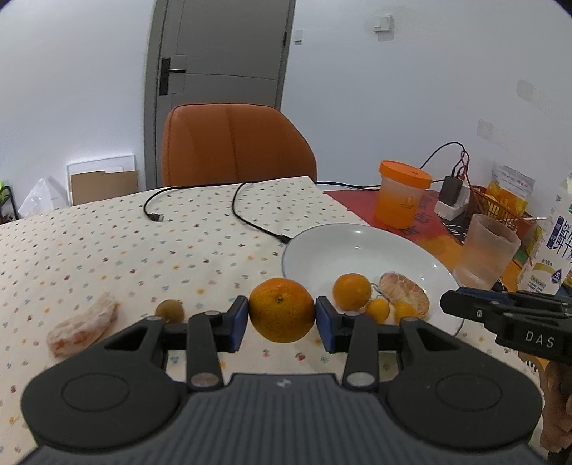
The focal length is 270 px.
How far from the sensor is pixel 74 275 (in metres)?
0.240

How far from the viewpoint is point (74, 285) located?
228 millimetres

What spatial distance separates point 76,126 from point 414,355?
1.769 metres

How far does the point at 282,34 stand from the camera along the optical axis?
137.5cm

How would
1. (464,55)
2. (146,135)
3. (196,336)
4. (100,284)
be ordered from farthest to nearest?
(146,135), (464,55), (100,284), (196,336)

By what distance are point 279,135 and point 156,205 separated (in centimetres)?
44.5

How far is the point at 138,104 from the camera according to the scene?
49.34 inches

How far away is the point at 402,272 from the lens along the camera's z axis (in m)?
0.316

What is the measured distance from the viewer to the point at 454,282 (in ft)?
0.859

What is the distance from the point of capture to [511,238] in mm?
290

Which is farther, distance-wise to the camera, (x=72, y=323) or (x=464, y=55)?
(x=464, y=55)

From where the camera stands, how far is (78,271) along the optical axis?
247 millimetres

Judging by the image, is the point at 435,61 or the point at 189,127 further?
the point at 435,61

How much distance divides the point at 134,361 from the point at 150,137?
1.643 meters

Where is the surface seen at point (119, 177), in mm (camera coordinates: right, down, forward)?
(-971, -365, 1340)

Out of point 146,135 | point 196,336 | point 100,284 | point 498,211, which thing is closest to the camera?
point 196,336

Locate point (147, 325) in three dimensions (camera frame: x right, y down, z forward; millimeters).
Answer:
(-50, 32, 85)

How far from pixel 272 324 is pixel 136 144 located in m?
1.641

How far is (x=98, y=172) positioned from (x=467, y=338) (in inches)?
68.06

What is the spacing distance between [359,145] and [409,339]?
118.0 cm

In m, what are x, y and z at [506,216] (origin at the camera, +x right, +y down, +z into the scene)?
(0.554, -0.054, 0.485)

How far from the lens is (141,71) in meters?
1.151

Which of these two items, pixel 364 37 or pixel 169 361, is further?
pixel 364 37
